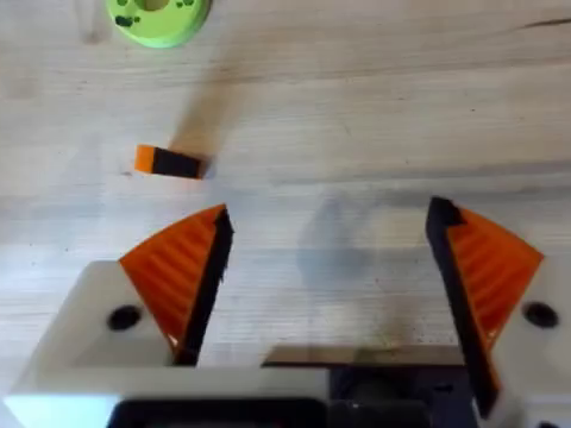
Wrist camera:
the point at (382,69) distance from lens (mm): 379
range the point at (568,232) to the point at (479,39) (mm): 180
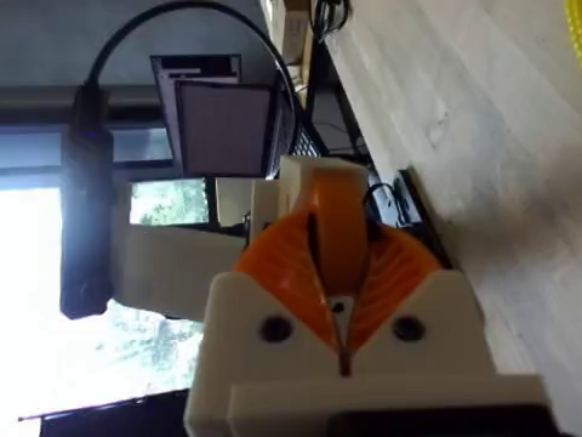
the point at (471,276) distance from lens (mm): 383
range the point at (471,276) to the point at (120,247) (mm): 284
